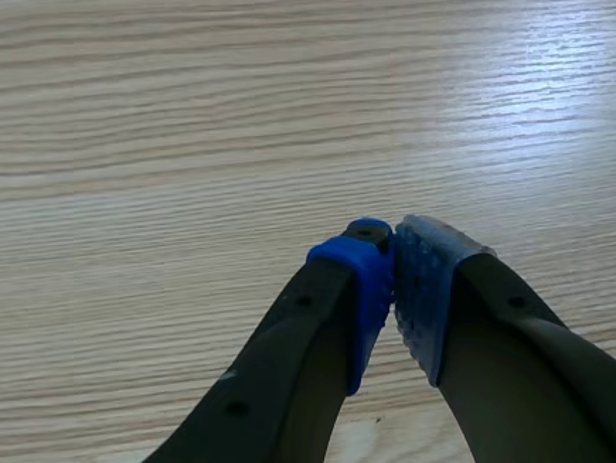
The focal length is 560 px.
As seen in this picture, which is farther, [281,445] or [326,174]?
[326,174]

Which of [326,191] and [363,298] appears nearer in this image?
[363,298]

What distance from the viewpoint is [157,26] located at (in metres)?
0.22

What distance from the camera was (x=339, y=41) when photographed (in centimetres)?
20.8

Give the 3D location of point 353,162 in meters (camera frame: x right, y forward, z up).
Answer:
(0.016, 0.197, 0.025)

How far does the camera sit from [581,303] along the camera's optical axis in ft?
0.59

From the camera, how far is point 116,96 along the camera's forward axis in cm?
21.1

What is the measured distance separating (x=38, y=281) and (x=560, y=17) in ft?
0.69

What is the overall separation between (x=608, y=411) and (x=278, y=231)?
14.0cm

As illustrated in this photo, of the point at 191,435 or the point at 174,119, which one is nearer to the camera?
the point at 191,435

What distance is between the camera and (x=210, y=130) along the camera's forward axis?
8.04 inches

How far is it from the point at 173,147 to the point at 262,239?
1.88 inches

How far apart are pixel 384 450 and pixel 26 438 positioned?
0.375 feet

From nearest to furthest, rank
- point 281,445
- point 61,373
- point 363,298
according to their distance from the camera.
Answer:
point 281,445, point 363,298, point 61,373

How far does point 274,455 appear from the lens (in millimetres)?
62

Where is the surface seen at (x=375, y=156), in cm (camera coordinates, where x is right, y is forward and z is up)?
(2.4, 19.7, 2.7)

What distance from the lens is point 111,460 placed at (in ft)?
0.59

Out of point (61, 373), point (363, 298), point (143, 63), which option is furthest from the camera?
point (143, 63)

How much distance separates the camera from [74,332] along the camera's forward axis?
0.19m

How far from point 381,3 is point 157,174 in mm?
106

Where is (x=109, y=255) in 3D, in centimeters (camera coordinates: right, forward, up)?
(-6.8, 19.7, -0.8)

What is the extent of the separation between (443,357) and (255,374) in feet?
0.15

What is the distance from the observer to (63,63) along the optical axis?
0.708 ft
